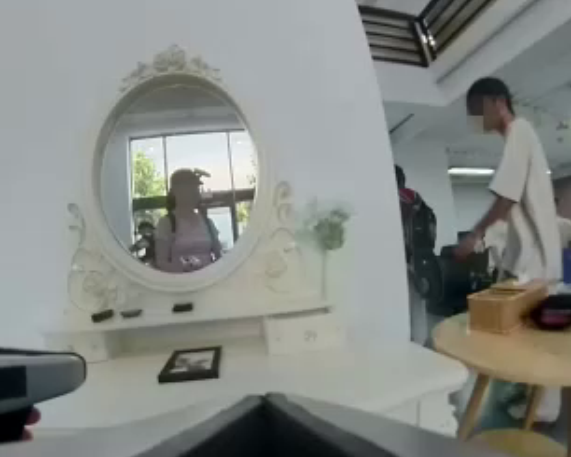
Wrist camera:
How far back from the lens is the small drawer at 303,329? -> roughly 55.5 cm
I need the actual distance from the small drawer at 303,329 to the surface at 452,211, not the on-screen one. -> roughly 484.2 cm
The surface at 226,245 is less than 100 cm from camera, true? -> yes
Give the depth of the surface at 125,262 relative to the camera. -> roughly 66.4 cm
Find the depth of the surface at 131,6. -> roughly 74.1 cm
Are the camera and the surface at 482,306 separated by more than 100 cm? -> no
